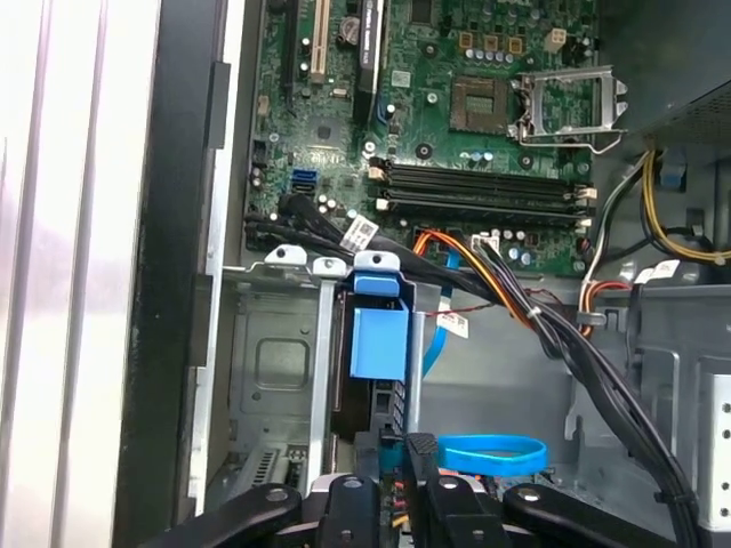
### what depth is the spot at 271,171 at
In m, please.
The spot at 271,171 sits about 0.309 m away.

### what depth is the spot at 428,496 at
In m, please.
The spot at 428,496 sits about 0.106 m away.

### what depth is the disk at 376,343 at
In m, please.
The disk at 376,343 sits about 0.171 m away.

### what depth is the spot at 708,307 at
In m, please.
The spot at 708,307 sits about 0.219 m away.

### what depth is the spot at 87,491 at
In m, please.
The spot at 87,491 sits about 0.308 m away.

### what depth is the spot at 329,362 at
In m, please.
The spot at 329,362 sits about 0.175 m away.

